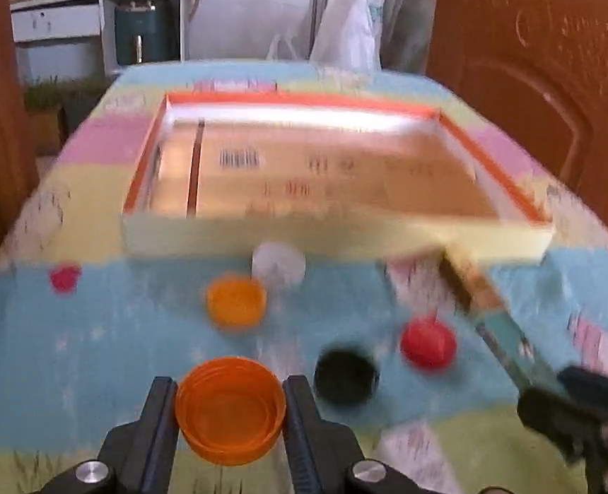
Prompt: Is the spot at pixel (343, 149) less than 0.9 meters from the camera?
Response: yep

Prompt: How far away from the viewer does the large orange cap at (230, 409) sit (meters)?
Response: 0.106 meters

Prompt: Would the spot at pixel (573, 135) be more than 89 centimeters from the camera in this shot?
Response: nope

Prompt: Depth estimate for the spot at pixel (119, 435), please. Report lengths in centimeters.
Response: 8.1 centimeters

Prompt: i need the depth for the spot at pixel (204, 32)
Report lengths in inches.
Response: 75.6 inches

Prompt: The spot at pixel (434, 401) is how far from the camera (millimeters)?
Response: 196 millimeters

